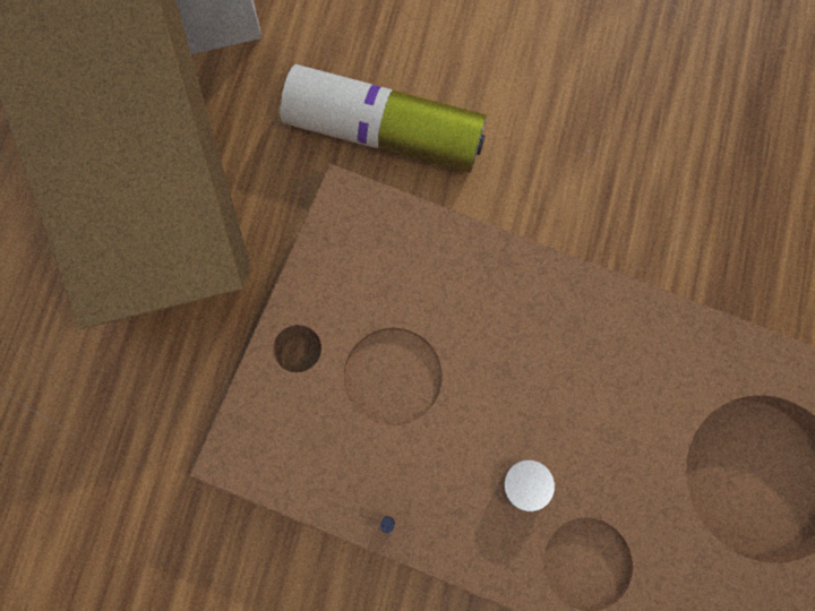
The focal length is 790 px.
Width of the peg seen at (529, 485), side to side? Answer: 1.5cm
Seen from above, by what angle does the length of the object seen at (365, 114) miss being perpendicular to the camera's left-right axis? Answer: 77 deg
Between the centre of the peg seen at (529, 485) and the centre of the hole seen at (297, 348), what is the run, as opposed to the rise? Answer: 8.4cm
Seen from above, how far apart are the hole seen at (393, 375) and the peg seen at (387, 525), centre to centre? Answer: 4.5cm
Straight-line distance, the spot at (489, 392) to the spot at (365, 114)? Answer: 10.3cm
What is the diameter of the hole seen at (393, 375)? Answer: 3.1cm
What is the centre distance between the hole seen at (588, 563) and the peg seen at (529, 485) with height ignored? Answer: 3.0cm
